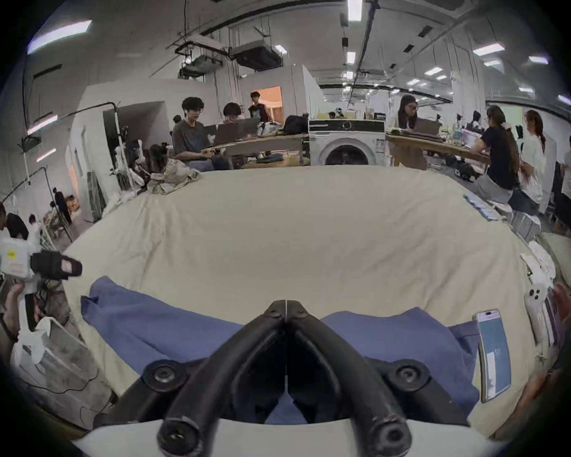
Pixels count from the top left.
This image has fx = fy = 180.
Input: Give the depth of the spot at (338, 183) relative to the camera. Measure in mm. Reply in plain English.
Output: Looking through the camera, the spot at (338, 183) is about 648 mm away.
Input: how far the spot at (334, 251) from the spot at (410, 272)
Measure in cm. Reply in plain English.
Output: A straight line from the spot at (334, 251) to the spot at (410, 272) would be 14.8 cm long.
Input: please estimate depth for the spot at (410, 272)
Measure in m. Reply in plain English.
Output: The spot at (410, 272) has a depth from the camera of 0.248 m.
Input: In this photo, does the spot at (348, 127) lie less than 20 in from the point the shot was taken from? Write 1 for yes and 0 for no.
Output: 0
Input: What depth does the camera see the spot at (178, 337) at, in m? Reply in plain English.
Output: Measured from the camera, the spot at (178, 337) is 0.184 m away.
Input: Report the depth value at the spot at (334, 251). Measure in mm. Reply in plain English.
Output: The distance between the lens and the spot at (334, 251) is 324 mm.
